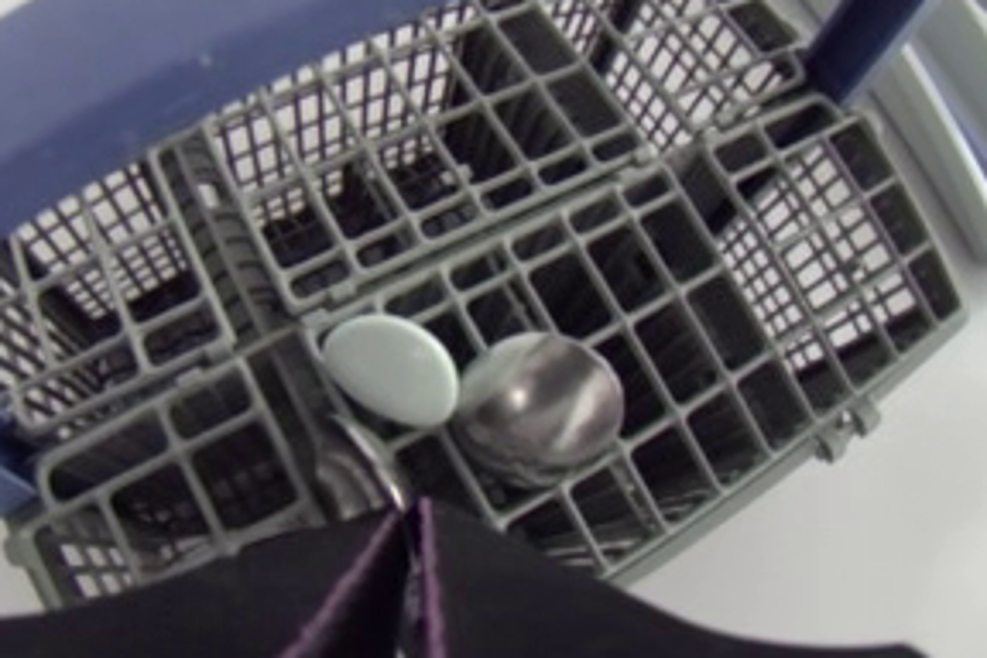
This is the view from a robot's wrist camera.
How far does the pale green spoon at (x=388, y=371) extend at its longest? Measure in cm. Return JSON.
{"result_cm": 2.4}
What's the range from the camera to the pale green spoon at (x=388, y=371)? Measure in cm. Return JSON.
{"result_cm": 12.6}
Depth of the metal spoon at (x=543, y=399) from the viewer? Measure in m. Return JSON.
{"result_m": 0.128}
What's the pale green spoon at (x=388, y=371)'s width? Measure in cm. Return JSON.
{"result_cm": 1.7}
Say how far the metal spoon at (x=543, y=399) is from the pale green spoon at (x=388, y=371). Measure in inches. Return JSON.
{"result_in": 1.0}
